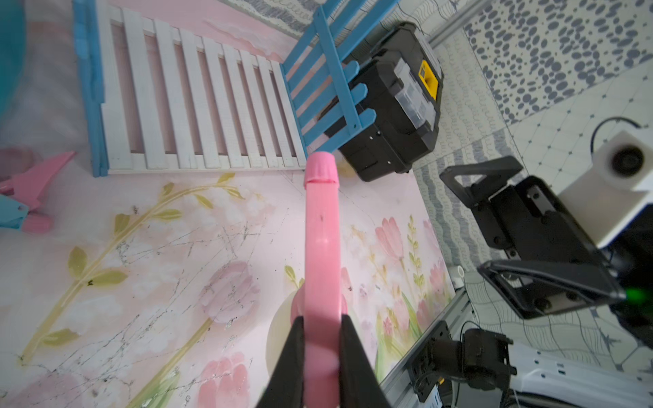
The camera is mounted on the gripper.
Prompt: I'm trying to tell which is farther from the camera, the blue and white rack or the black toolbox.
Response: The black toolbox

